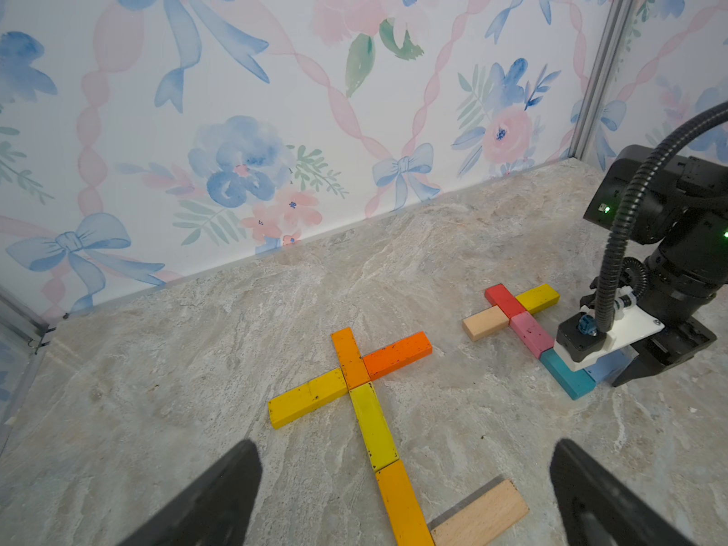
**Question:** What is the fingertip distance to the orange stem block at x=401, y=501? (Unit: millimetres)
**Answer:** About 241 millimetres.

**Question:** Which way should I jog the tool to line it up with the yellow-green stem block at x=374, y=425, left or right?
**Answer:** Hmm, left.

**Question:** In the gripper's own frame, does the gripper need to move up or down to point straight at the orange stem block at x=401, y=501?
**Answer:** It's down.

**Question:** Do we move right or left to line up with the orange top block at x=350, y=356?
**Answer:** Left, as far as I can tell.

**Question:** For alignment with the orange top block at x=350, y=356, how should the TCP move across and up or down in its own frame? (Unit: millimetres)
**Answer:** The gripper should go 74 millimetres left and 178 millimetres down.

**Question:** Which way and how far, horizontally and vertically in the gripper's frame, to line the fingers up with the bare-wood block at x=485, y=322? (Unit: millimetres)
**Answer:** The in-plane displacement from the gripper axis to the bare-wood block at x=485, y=322 amounts to 108 millimetres right and 159 millimetres down.

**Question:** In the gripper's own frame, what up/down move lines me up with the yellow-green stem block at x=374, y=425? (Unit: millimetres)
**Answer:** It's 200 millimetres down.

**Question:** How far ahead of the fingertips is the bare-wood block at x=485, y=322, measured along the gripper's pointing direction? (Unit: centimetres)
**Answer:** Around 29.2 centimetres forward.

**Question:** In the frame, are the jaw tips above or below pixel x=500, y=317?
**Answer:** In the frame, the jaw tips are below pixel x=500, y=317.

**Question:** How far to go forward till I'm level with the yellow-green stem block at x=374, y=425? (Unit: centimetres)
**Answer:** Roughly 16.9 centimetres ahead of the tips.

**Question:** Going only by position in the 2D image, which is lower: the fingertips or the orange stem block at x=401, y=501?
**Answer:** In the 2D image, the orange stem block at x=401, y=501 appears lower than the fingertips.

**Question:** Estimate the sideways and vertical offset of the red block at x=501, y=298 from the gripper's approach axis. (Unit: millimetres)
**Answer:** Aligning the claw with the red block at x=501, y=298 in the gripper's own frame takes 140 millimetres right and 146 millimetres down.

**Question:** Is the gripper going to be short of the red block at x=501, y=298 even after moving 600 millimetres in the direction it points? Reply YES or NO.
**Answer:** NO

